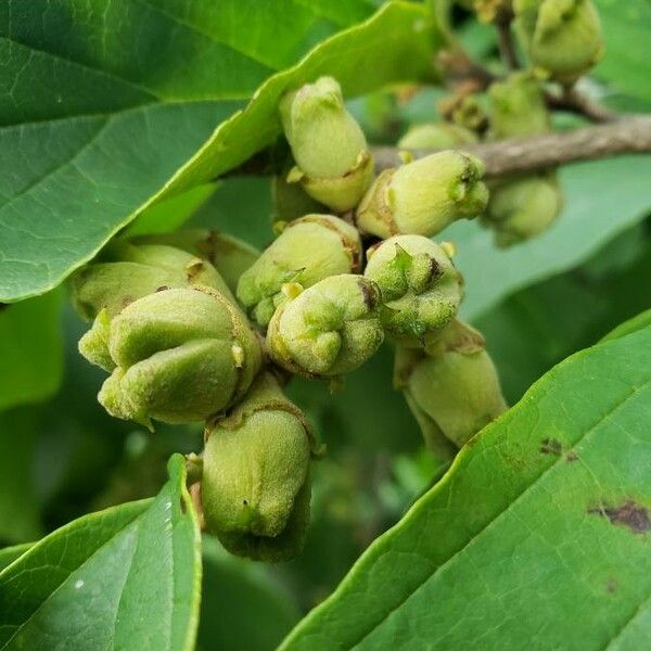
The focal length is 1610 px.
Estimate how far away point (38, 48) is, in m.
0.140
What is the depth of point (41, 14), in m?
0.139
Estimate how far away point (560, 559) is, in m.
0.116
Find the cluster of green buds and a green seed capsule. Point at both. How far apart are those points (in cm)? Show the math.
Cluster of green buds: at (292, 315), depth: about 11.9 cm
Green seed capsule: at (259, 475), depth: about 12.0 cm
Gap in the image plane: about 1.2 cm
Depth gap = 12.0 - 11.9 = 0.1 cm
Straight-line distance = sqrt(gap in the image plane^2 + depth gap^2) = sqrt(1.2^2 + 0.1^2) = 1.2 cm
